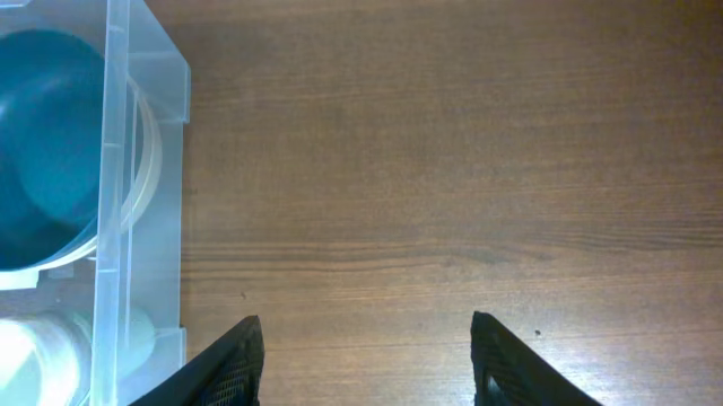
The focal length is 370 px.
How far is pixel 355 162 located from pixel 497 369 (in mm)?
302

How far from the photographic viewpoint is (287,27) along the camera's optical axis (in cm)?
38.9

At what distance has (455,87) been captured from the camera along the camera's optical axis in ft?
1.233

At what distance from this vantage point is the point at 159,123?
31.9cm

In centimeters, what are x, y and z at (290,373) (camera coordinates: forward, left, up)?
(34.1, 6.3, -16.1)

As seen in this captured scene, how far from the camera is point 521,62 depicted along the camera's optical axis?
0.379 metres

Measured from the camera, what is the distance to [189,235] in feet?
1.180

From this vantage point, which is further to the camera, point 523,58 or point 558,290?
point 523,58

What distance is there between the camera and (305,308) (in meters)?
0.348

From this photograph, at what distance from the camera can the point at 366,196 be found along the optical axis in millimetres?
362

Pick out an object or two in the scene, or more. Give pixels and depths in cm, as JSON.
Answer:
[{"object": "container", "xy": [147, 169], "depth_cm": 29.7}]

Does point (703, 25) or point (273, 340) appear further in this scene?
point (703, 25)

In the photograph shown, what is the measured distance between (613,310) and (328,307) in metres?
0.270

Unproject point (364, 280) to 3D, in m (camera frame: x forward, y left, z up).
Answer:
(0.351, -0.006, -0.075)

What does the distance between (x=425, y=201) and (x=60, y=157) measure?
1.180 feet

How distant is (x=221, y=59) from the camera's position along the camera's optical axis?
0.385 metres

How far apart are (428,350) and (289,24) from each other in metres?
0.360
